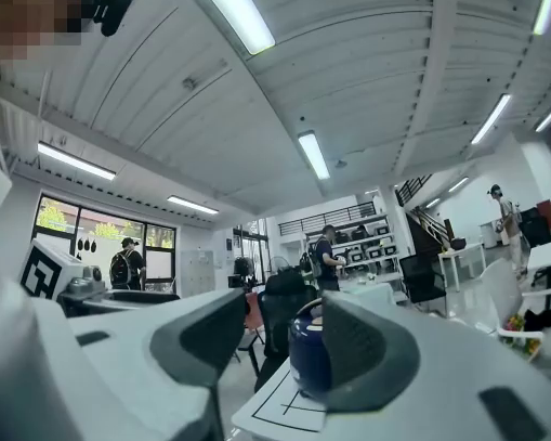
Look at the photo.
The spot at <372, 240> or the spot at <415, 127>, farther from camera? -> spot at <372, 240>
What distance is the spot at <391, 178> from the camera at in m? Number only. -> 3.31
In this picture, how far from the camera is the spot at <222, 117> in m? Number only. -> 1.68
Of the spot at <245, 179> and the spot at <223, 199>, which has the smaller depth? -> spot at <245, 179>
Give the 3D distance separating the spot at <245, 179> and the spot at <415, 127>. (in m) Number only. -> 3.08
